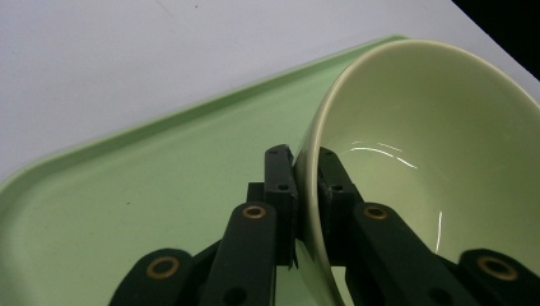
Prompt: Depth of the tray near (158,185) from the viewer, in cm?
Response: 15 cm

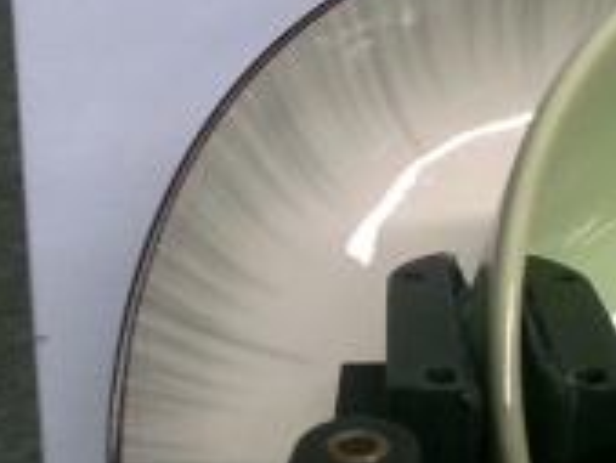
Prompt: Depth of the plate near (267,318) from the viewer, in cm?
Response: 14 cm

